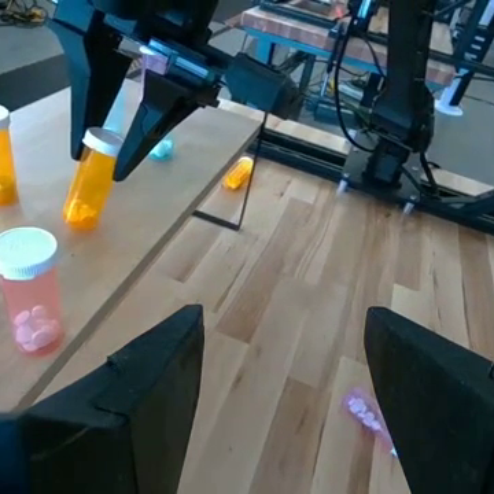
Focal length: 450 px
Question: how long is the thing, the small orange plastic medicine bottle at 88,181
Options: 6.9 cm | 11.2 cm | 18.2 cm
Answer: 6.9 cm

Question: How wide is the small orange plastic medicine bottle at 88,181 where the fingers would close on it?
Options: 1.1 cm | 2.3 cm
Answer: 2.3 cm

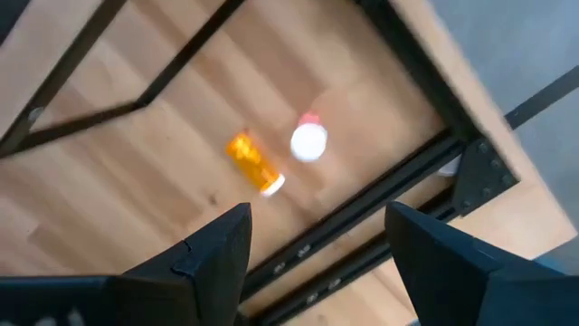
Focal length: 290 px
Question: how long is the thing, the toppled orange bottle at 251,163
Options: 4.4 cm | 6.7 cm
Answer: 6.7 cm

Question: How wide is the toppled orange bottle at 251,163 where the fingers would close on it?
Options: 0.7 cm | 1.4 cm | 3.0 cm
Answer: 3.0 cm

